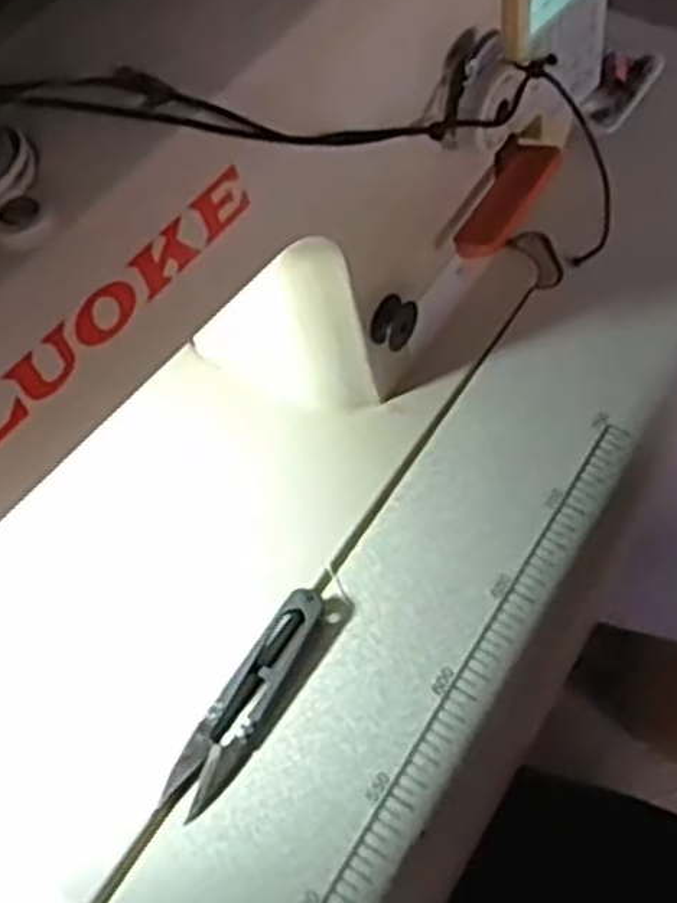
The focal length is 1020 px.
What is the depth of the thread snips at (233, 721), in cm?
42.9
